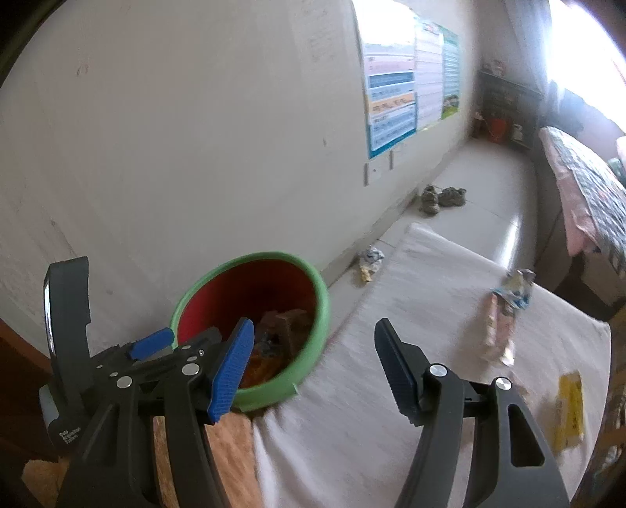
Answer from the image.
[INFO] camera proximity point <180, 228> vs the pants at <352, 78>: No pants in view
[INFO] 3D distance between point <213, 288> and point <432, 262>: 37.7 cm
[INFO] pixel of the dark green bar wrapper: Not found
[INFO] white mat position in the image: <352, 410>
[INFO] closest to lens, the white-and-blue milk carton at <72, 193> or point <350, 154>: Can't see any white-and-blue milk carton
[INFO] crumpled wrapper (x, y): <504, 308>
